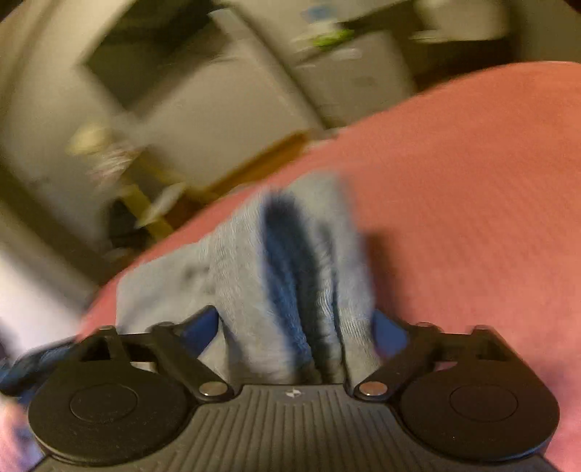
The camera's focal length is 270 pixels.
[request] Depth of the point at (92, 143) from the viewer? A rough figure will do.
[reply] About 4 feet
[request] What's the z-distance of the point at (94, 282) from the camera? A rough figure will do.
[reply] About 8 feet
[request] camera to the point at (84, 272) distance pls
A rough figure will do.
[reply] About 8 feet
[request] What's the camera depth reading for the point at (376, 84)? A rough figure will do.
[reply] About 3 feet
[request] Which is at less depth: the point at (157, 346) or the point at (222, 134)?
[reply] The point at (157, 346)
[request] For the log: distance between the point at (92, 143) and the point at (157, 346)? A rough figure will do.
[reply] About 6 feet
